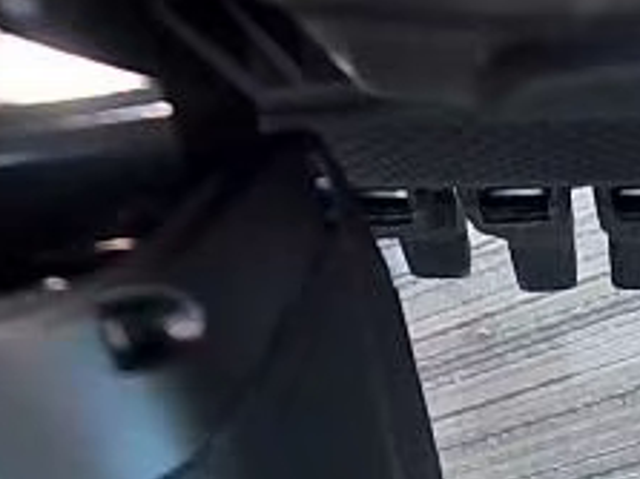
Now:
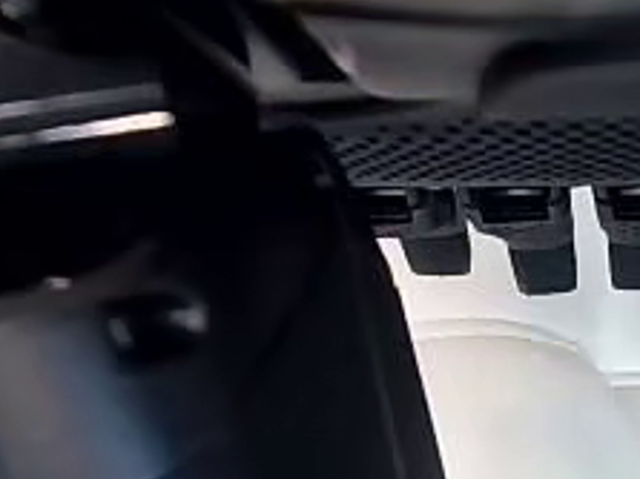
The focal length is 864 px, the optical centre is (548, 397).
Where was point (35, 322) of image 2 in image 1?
on the gripper
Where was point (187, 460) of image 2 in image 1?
on the gripper
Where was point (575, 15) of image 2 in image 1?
on the gripper
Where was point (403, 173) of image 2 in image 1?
on the gripper
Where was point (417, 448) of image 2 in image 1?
on the gripper
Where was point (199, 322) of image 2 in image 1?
on the gripper
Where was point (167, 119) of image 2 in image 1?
on the gripper
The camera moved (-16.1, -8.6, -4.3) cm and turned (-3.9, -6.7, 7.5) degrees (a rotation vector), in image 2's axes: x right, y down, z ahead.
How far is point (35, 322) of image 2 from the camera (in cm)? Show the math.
Match in image 1: it moves with the camera, so can't triangulate
Depth ≈ 4.1 cm
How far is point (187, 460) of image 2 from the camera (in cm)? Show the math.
Match in image 1: it moves with the camera, so can't triangulate
Depth ≈ 4.6 cm
